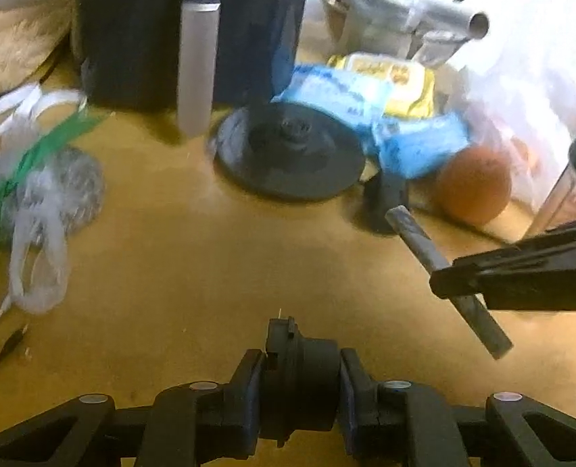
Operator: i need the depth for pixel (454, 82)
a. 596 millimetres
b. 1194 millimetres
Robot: a. 596 millimetres
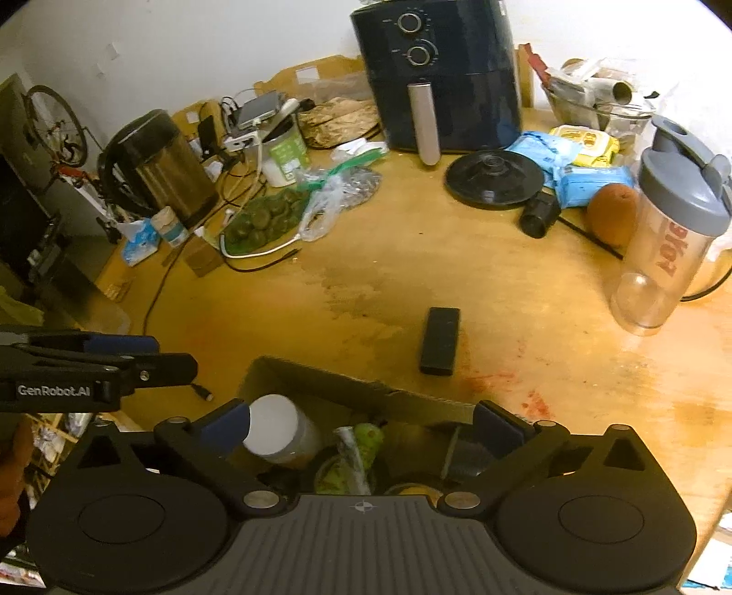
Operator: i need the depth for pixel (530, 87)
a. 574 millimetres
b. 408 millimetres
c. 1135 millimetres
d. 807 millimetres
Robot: a. 574 millimetres
